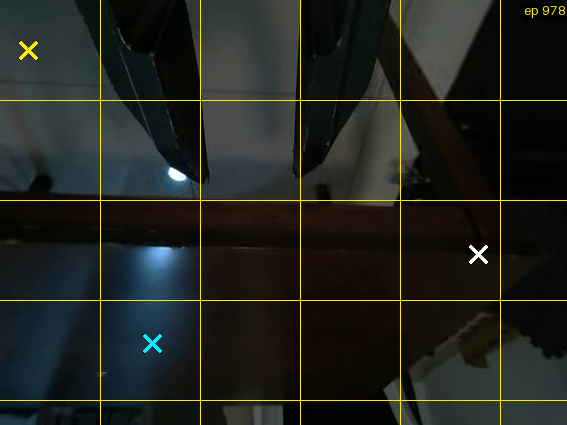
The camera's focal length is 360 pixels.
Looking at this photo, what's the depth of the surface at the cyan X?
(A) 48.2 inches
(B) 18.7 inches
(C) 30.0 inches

B

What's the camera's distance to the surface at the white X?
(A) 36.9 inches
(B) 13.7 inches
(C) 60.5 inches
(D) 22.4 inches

B

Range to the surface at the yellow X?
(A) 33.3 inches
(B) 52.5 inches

A

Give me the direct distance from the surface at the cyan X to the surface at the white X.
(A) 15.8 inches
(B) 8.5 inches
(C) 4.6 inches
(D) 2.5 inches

A

